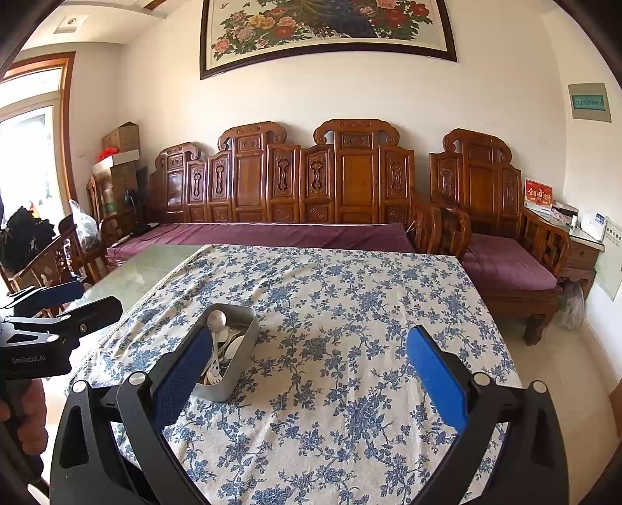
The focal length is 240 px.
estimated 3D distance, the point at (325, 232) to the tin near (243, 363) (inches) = 38.9
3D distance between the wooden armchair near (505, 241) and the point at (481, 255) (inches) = 17.1
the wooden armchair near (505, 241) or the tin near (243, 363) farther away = wooden armchair
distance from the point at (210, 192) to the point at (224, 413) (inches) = 63.2
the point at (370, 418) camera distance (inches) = 12.1
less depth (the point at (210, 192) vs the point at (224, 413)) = point at (224, 413)
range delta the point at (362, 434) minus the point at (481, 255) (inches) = -24.5
